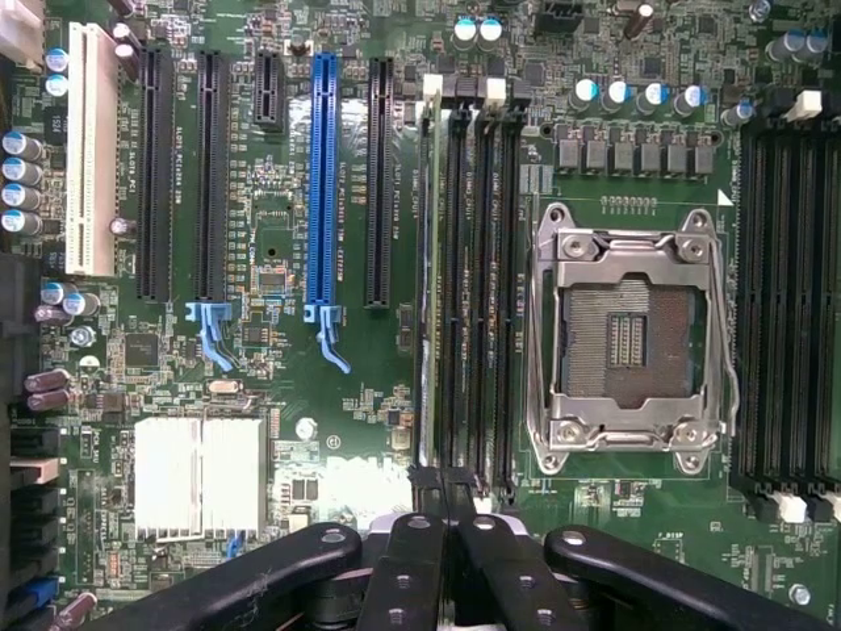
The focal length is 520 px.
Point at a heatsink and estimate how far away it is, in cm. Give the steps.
Pixel: (200, 469)
Opposite edges: (136, 479), (264, 479)
Apparent size = 264 - 136 = 128 px
True size: about 4.5 cm
Depth = focal length * true size / apparent size = 520 * 4.5 / 128 = 18.3 cm
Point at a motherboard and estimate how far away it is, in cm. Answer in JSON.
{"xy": [346, 243], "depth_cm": 19.5}
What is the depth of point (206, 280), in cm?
18.8
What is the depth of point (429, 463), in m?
0.19
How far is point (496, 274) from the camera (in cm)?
19.6
